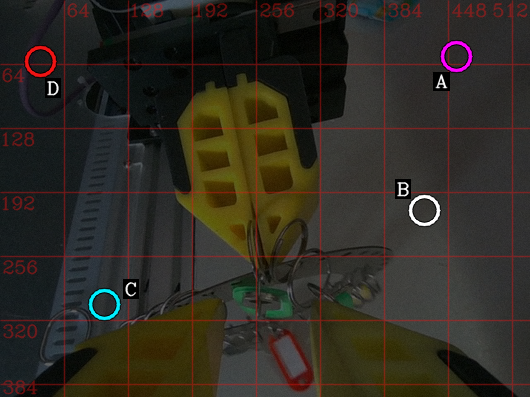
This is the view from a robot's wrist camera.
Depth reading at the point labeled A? approximately 17.1 inches
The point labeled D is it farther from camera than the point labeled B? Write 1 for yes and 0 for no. 1
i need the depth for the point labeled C approximately 11.6 inches
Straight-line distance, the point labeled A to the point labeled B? approximately 10.0 inches
